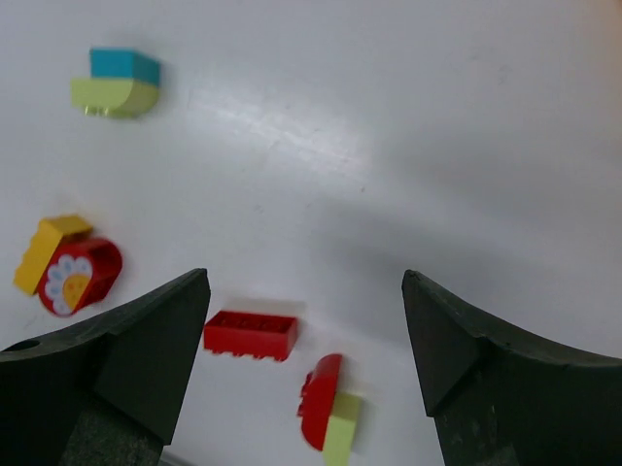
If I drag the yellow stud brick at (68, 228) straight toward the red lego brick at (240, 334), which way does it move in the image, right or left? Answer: right
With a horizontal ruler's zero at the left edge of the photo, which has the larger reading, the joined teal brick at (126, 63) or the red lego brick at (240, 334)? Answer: the red lego brick
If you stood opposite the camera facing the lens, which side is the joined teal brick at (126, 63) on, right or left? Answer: right
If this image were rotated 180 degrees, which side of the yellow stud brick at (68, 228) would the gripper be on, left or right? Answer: left
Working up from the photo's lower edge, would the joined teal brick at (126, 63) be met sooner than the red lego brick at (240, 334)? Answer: no
